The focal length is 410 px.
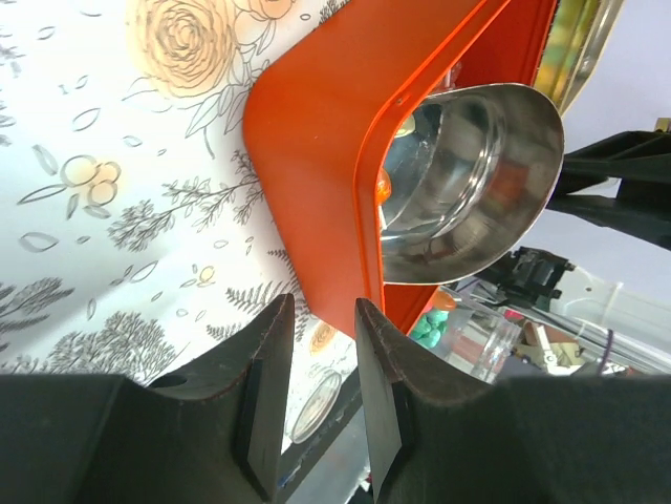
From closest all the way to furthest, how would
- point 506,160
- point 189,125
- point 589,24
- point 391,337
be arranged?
1. point 391,337
2. point 189,125
3. point 506,160
4. point 589,24

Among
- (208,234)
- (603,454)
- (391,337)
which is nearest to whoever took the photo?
(603,454)

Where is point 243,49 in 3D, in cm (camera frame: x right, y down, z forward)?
(-2.9, -7.1, 14.1)

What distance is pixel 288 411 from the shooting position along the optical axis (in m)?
0.329

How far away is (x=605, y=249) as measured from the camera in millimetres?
819

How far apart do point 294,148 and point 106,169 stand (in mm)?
59

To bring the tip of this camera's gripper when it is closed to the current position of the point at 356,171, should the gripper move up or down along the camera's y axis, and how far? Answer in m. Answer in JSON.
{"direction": "up", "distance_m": 0.044}

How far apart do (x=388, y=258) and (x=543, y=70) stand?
0.292 m

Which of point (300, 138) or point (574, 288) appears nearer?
point (300, 138)

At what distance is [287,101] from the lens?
0.141m

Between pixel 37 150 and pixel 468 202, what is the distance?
0.237 meters

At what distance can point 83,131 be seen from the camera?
11.0cm

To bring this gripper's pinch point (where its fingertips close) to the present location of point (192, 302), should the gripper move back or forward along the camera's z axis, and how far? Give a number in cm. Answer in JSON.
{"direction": "forward", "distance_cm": 2.7}

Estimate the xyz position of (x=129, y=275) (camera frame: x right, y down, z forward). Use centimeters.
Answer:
(-6.9, 0.7, 14.3)

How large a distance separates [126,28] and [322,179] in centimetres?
7.0

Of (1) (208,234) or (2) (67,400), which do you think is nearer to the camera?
(2) (67,400)

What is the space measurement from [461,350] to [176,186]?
283 millimetres

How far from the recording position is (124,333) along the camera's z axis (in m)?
0.153

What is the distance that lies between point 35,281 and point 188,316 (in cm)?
6.8

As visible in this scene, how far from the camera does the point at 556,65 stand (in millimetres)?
399

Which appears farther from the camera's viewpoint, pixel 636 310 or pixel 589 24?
pixel 636 310

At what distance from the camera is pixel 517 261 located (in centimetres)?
63.0

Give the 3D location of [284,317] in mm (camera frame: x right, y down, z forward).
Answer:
(-12, 18, 120)

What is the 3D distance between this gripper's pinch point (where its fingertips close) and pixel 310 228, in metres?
0.041

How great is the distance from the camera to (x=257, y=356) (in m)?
0.089

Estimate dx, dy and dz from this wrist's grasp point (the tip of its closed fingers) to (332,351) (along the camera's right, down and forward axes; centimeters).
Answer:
(0.6, 6.3, 20.1)

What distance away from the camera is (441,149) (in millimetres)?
259
